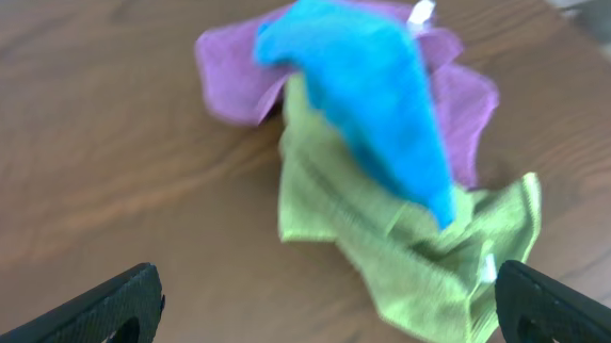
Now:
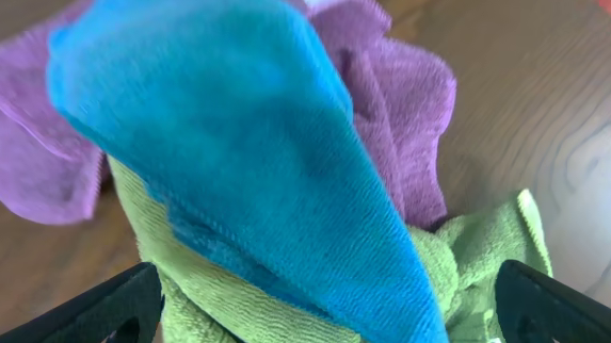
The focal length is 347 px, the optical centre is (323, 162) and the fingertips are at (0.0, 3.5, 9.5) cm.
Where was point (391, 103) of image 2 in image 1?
[453, 100]
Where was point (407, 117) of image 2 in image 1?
[461, 111]
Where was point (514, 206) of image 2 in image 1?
[520, 182]
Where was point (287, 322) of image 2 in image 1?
[364, 187]
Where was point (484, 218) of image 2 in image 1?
[500, 193]
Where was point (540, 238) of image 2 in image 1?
[534, 209]
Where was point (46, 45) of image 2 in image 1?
[252, 32]
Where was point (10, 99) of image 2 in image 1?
[228, 56]
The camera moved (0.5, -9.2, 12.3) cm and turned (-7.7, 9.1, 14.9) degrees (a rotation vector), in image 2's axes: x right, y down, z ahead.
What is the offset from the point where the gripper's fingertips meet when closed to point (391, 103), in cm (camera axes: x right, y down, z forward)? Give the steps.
Same point in image 1: (453, 100)
Lens distortion: small
Corrected for the turn = (453, 100) rotated by (7.7, -9.1, -14.9) degrees = (372, 30)
Parallax in y = 30 - 103 = -73 px
Pixels from centre = 30 - 162 = -132 px
Depth = (focal length * move down - pixels from centre * move ahead) / parallax = (347 * (-9.2) - (-132) * 12.3) / (-73) = (-3192.4 - (-1623.6)) / (-73) = -1568.8 / (-73) = 21.5 cm
Right of the camera = (x - centre x) * depth / focal length = (391 - 323) * 21.5 / 347 = 4.2 cm
Down from the camera = (y - centre y) * depth / focal length = (103 - 162) * 21.5 / 347 = -3.7 cm
Offset = (right, down, depth) - fingertips = (4.2, -3.7, 21.5) - (0.0, 3.5, 9.5) = (4.2, -7.2, 12.0) cm
Between the fingers? no
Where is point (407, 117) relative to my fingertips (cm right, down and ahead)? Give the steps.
Same point in image 1: (461, 111)
Lens distortion: small
Corrected for the turn = (461, 111) rotated by (7.7, -9.1, -14.9) degrees = (381, 39)
Parallax in y = 39 - 117 = -78 px
Pixels from centre = 39 - 162 = -123 px
Depth = (focal length * move down - pixels from centre * move ahead) / parallax = (347 * (-9.2) - (-123) * 12.3) / (-78) = (-3192.4 - (-1512.9)) / (-78) = -1679.5 / (-78) = 21.5 cm
Right of the camera = (x - centre x) * depth / focal length = (407 - 323) * 21.5 / 347 = 5.2 cm
Down from the camera = (y - centre y) * depth / focal length = (117 - 162) * 21.5 / 347 = -2.8 cm
Offset = (right, down, depth) - fingertips = (5.2, -2.8, 21.5) - (0.0, 3.5, 9.5) = (5.2, -6.3, 12.0) cm
Between the fingers? no
